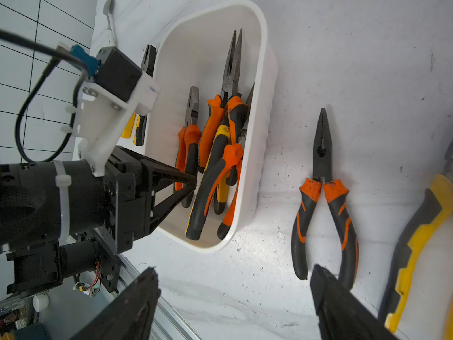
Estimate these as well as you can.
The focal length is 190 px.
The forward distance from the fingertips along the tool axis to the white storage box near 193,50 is 24 cm.
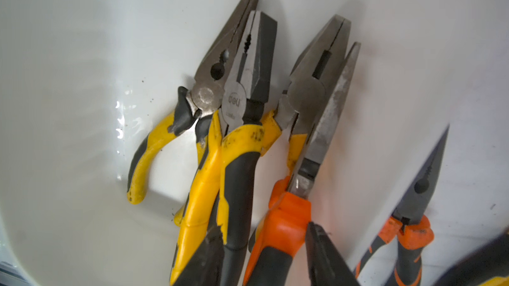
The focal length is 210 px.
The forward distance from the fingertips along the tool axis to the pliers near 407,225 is 3 cm.
